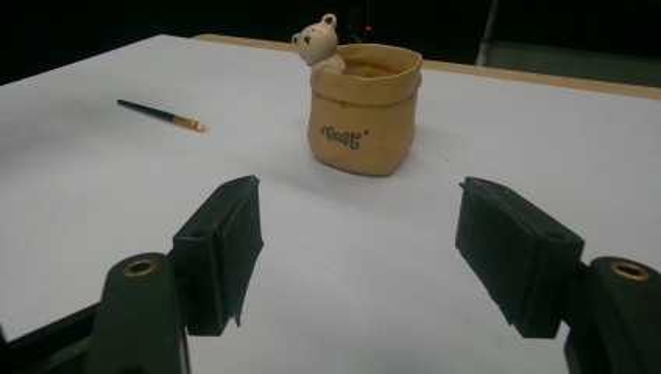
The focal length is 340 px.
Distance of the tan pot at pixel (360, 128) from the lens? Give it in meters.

0.23 m

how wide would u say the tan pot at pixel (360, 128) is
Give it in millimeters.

72 mm

